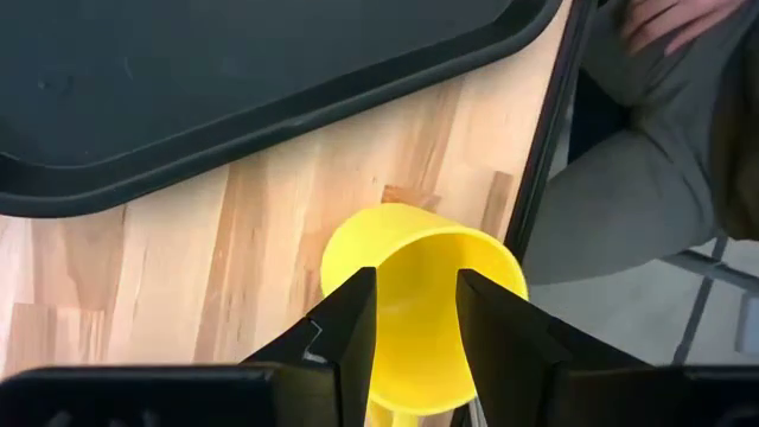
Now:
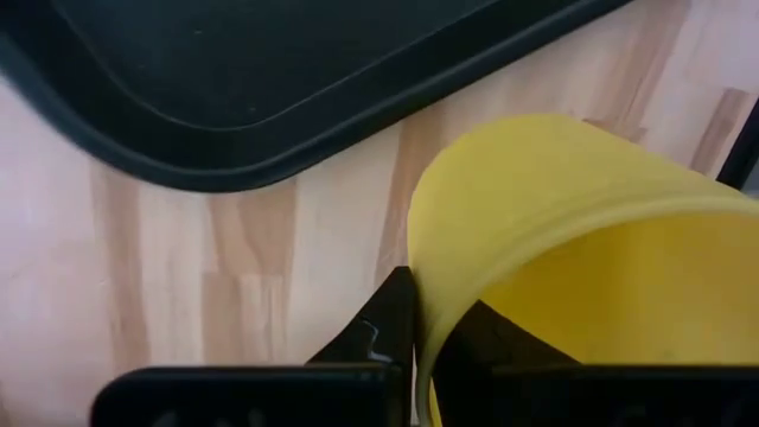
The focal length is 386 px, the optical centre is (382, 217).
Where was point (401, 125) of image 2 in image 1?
[227, 177]
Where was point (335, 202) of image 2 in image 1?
[163, 240]
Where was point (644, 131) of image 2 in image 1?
[438, 198]
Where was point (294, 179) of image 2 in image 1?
[124, 217]
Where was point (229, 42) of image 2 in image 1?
[71, 97]
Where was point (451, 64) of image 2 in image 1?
[261, 131]
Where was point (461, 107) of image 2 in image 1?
[280, 167]
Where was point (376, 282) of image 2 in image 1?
[202, 320]
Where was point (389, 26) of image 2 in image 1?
[218, 100]
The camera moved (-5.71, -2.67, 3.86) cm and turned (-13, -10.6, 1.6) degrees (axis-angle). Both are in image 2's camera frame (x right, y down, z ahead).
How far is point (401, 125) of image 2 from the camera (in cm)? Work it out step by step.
Match in image 1: (227, 177)
Lens distortion: small
With the camera's turn undone = (227, 177) rotated by (13, 10.6, -1.6) degrees = (298, 93)
Parallax in x = 298 - 401 = -103 px
Pixels from centre = 298 - 382 = -84 px
Depth = (focal length * move right - pixels from centre * move ahead) / parallax = (386 * (-5.71) - (-84) * 3.86) / (-103) = (-2204.06 - (-324.24)) / (-103) = -1879.82 / (-103) = 18.3 cm
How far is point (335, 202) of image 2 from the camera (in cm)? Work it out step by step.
Match in image 1: (163, 240)
Lens distortion: small
With the camera's turn undone = (163, 240) rotated by (13, 10.6, -1.6) degrees = (247, 158)
Parallax in x = 247 - 335 = -88 px
Pixels from centre = 247 - 382 = -135 px
Depth = (focal length * move right - pixels from centre * move ahead) / parallax = (386 * (-5.71) - (-135) * 3.86) / (-88) = (-2204.06 - (-521.1)) / (-88) = -1682.96 / (-88) = 19.1 cm
